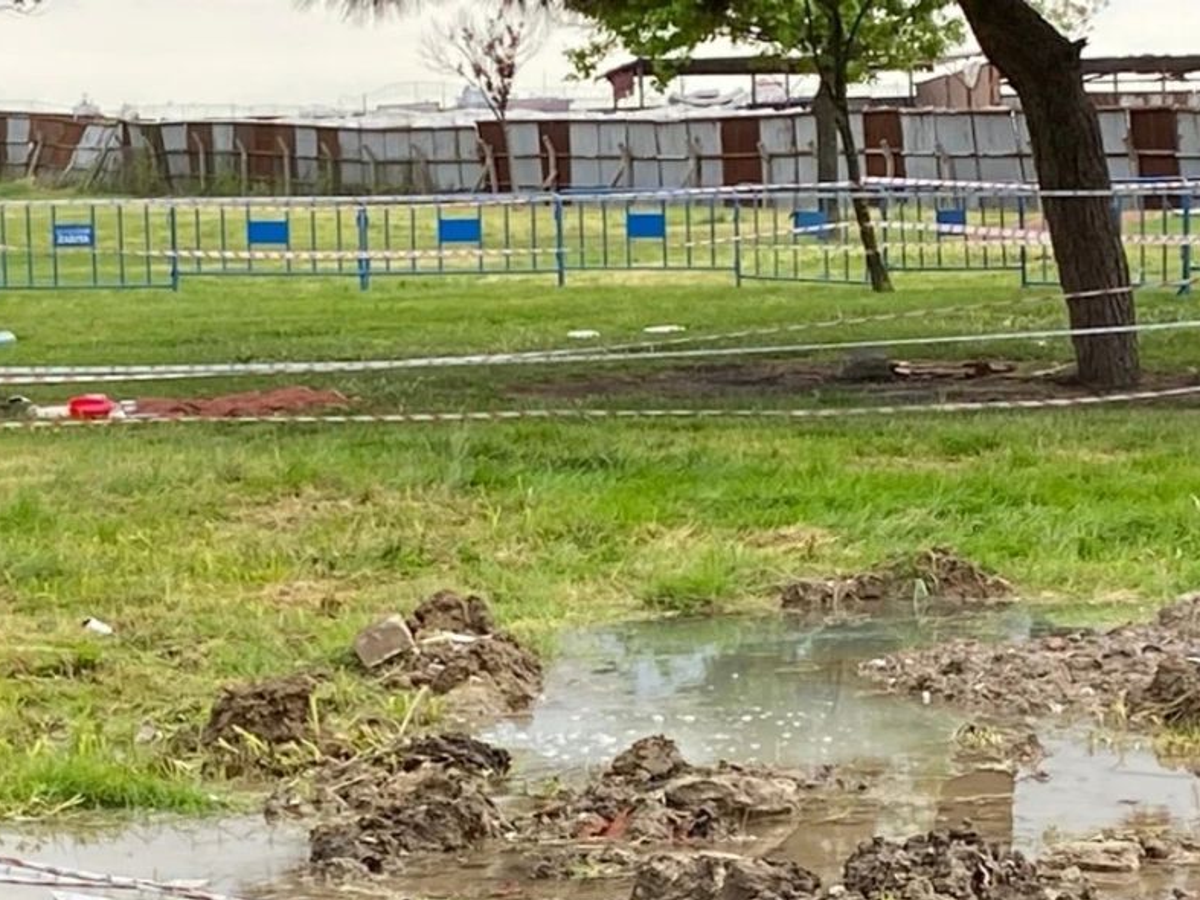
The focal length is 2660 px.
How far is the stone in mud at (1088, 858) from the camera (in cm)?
647.3
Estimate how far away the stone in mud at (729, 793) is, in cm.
706.6
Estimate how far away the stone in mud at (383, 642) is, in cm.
874.2
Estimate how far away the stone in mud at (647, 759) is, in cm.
728.9
